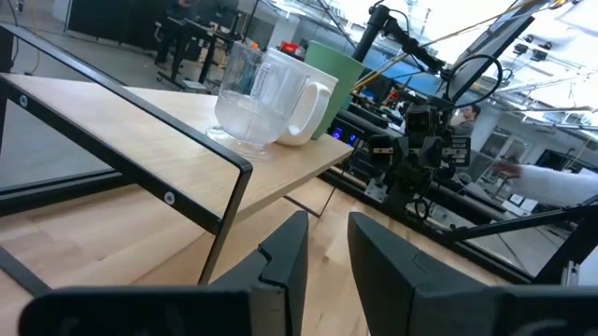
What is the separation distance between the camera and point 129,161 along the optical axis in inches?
7.53

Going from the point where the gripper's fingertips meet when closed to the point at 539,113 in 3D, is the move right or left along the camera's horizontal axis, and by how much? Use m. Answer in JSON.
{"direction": "right", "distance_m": 3.086}

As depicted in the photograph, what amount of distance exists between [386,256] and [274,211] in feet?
1.24

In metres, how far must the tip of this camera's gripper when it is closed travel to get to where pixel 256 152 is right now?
0.20

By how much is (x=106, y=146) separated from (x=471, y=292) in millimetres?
219

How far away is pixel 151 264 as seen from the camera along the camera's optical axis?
27.0 cm

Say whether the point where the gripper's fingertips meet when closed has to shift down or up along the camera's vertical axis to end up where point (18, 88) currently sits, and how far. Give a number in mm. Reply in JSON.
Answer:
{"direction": "up", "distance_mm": 79}

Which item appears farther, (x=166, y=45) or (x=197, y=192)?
(x=166, y=45)

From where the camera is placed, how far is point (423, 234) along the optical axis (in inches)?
27.94

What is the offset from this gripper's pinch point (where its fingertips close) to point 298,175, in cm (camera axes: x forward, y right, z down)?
(18.9, -1.3, -1.5)

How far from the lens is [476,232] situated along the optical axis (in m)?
0.69

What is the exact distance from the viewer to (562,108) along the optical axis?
12.405 ft

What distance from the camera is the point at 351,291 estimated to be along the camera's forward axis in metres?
0.34

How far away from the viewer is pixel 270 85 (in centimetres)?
29.3

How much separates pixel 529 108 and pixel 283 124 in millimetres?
4768

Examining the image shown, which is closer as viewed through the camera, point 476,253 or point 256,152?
point 256,152

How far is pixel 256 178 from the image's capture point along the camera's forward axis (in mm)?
248

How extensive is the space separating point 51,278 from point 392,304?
0.27 meters

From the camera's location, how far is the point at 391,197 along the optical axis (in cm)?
69.6

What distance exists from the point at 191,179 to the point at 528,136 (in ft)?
15.83

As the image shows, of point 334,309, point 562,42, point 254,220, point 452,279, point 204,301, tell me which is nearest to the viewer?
point 204,301

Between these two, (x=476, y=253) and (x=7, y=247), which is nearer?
(x=7, y=247)

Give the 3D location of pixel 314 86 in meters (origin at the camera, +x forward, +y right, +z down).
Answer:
(0.321, 0.014, -0.090)

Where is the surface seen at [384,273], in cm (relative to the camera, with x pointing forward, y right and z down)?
(7.1, 1.9, 2.4)

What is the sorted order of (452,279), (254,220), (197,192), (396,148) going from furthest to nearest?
(396,148) → (254,220) → (197,192) → (452,279)

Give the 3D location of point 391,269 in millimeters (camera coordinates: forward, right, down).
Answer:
(66, 20, 22)

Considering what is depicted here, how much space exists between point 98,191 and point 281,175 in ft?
0.71
